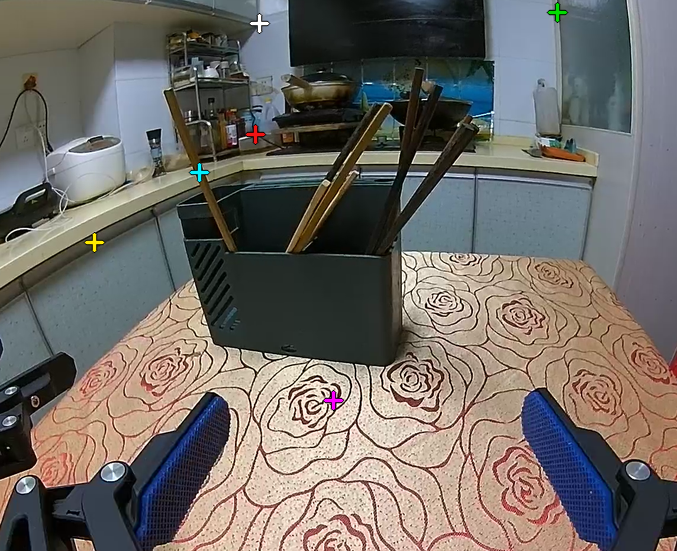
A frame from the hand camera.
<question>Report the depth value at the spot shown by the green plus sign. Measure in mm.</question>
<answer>1054 mm</answer>
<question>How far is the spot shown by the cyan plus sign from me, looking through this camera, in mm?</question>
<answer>270 mm</answer>
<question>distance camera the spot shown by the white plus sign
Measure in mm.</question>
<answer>1497 mm</answer>
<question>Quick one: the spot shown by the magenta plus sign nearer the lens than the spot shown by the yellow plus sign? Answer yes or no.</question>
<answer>yes</answer>
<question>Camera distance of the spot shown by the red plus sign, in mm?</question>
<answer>1462 mm</answer>
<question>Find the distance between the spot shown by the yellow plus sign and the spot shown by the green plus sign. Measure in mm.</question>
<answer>1858 mm</answer>
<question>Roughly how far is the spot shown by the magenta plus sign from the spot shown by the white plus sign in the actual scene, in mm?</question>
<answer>1876 mm</answer>
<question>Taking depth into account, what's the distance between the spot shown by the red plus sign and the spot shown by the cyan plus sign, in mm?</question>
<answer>1325 mm</answer>
